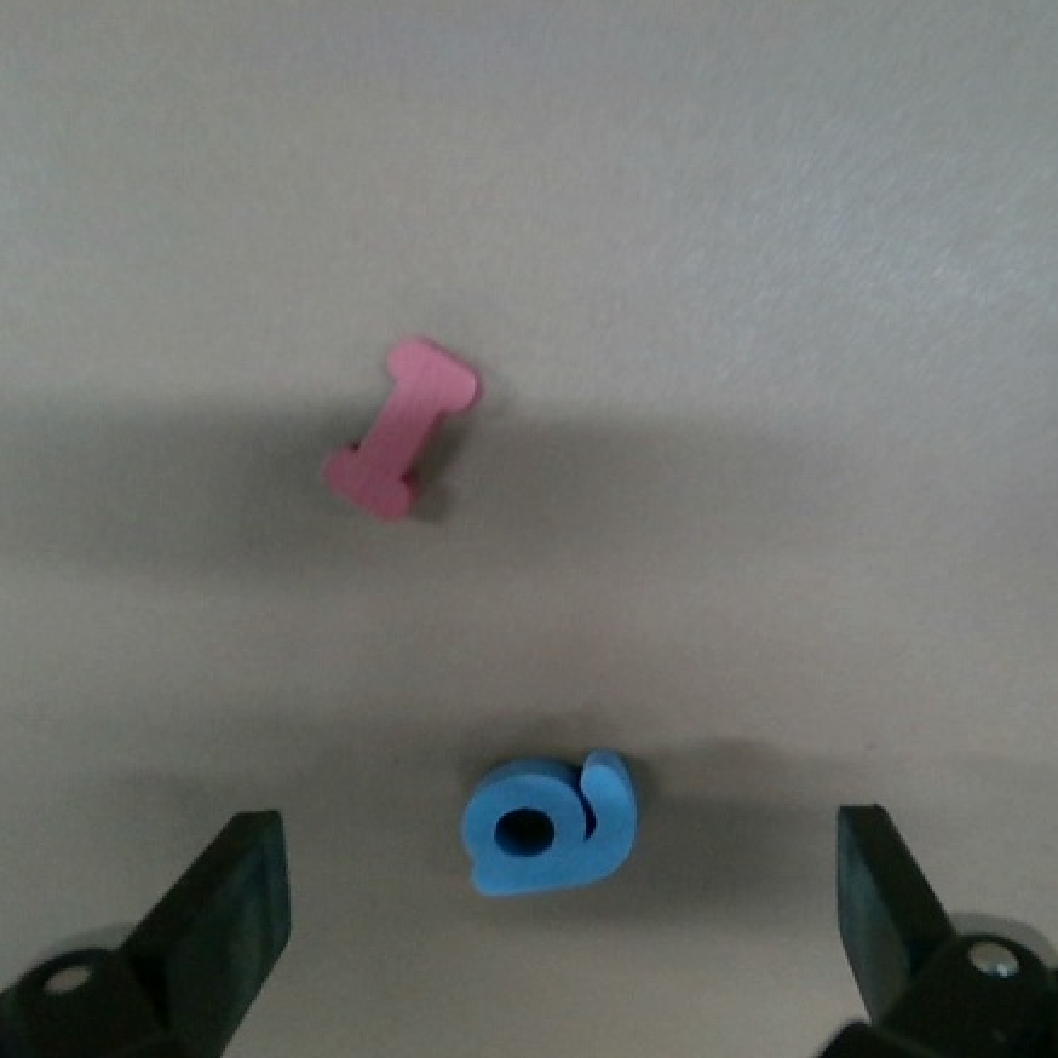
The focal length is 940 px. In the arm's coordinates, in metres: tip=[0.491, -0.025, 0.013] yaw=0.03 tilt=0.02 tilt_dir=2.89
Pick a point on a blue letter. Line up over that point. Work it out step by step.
Blue letter: pixel (548, 824)
Where the gripper would land: (568, 795)
Offset right in the image ≈ -0.004 m
Offset up in the image ≈ -0.009 m
Image right, in the arm's axes = (cos(yaw), sin(yaw)) = (cos(0.03), sin(0.03)) = (1.000, 0.030)
Image up, in the arm's axes = (-sin(yaw), cos(yaw)) = (-0.030, 1.000)
Move = offset right × image right + offset up × image up = -0.004 × (1.000, 0.030) + (-0.009) × (-0.030, 1.000) = (-0.004, -0.009) m
New position = tip + move = (0.491, -0.025) + (-0.004, -0.009) = (0.487, -0.034) m
Distance to move = √((-0.004)² + (-0.009)²) = 0.010 m
Already lined up (within 0.02 m)? 0.010 < 0.02, so yes
